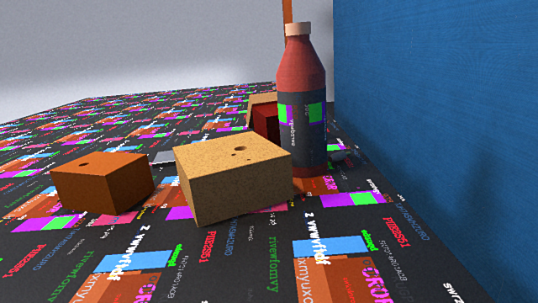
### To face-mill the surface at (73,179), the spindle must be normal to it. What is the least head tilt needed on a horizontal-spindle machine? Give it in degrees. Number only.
0

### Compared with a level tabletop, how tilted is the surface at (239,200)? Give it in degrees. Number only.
90

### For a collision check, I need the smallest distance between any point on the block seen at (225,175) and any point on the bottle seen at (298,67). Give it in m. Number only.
0.022

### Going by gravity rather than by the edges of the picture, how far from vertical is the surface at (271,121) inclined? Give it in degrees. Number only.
0

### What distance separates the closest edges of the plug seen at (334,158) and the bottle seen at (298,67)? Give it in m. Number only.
0.009

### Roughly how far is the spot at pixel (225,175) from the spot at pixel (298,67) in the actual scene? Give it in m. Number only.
0.149

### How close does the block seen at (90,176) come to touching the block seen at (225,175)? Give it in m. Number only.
0.032

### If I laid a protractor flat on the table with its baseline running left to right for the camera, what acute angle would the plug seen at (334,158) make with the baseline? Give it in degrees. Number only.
28

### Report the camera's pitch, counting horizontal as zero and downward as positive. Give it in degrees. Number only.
20

